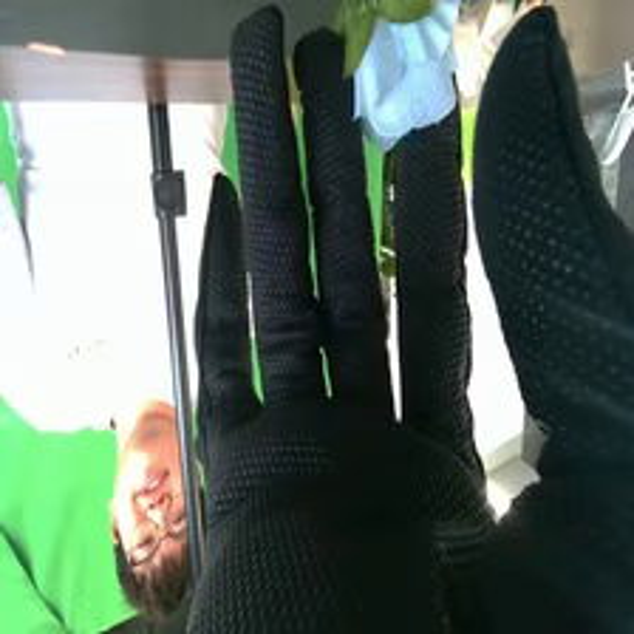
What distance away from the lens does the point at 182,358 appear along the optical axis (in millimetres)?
430

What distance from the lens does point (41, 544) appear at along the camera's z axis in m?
0.980

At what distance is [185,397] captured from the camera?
0.442 meters

